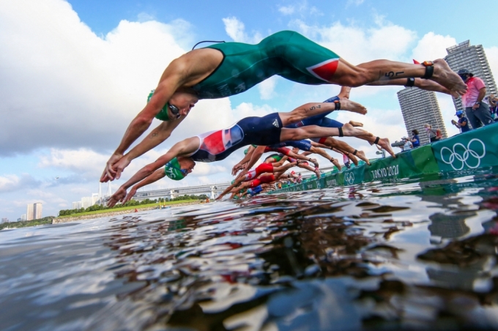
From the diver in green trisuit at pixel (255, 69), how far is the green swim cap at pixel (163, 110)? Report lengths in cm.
Roughly 64.0 centimeters.
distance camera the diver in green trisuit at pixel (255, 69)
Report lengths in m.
Roughly 1.775 meters from the viewpoint.
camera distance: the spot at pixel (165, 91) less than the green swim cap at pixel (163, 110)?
yes
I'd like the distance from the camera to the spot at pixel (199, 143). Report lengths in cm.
It's about 250.3 centimeters away.
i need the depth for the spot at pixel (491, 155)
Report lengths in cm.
Its depth is about 172.3 centimeters.
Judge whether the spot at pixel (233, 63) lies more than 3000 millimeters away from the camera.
no
